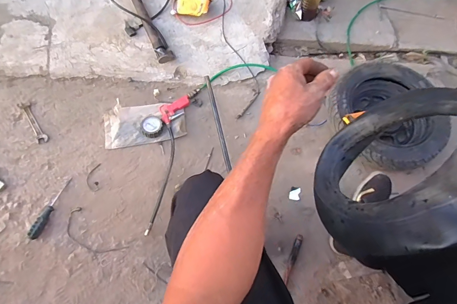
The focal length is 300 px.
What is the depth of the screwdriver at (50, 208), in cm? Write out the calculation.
Edges: (68, 179), (31, 240)
True size parallel to the image plane ≈ 20.3 cm
Apparent size = sqrt((68 - 31)^2 + (240 - 179)^2) = 71 px
Depth = focal length * true size / apparent size = 300 * 20.3 / 71 = 85.8 cm
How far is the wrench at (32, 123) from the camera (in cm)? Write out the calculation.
Edges: (24, 103), (44, 143)
True size parallel to the image plane ≈ 14.6 cm
Apparent size = sqrt((44 - 24)^2 + (143 - 103)^2) = 45 px
Depth = focal length * true size / apparent size = 300 * 14.6 / 45 = 97.3 cm
